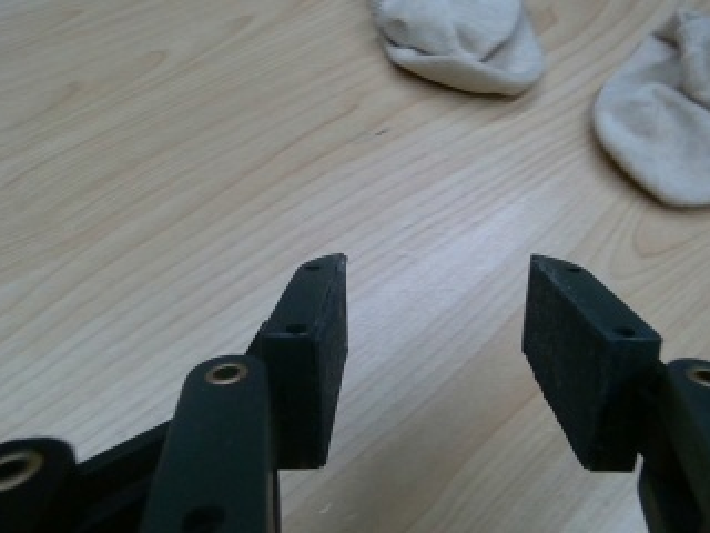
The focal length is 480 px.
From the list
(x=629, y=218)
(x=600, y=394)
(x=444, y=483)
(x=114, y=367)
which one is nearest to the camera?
(x=600, y=394)

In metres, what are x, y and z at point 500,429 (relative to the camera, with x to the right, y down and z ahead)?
(0.042, 0.047, 0.137)

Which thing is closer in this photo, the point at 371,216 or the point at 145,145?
the point at 371,216

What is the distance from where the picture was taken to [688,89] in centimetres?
20.6

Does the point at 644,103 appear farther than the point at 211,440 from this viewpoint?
Yes

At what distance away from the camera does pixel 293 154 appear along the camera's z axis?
20.2 cm

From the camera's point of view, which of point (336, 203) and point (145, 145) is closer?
point (336, 203)

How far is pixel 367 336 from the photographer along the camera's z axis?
0.156 meters

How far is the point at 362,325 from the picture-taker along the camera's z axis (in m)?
0.158

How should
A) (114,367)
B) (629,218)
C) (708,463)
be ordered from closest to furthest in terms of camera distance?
(708,463) → (114,367) → (629,218)

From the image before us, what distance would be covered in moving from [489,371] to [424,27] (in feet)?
0.518

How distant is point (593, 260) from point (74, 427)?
0.573 ft

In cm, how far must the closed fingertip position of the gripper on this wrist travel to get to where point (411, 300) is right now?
5.0

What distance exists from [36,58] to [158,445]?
25.2 cm

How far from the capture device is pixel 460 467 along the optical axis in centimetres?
13.2

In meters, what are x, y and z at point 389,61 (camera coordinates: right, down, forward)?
(0.017, -0.101, 0.236)

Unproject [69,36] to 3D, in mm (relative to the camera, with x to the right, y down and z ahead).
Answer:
(-145, -117, 255)

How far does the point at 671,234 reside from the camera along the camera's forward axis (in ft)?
0.562

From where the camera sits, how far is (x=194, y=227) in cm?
18.3

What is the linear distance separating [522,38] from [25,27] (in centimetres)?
25.3

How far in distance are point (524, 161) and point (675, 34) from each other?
0.113m

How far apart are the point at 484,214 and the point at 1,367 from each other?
16.8cm

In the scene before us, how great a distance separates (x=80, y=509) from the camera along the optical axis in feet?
0.199

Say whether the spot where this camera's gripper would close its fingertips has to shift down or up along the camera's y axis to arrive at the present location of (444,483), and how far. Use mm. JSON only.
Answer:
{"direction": "down", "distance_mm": 52}

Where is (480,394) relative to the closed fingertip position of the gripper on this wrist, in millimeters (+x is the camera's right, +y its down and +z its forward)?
(20, 31, 31)

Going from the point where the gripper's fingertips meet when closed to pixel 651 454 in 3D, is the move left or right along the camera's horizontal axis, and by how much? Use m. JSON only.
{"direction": "right", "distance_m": 0.026}

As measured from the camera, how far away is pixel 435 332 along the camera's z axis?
0.509ft
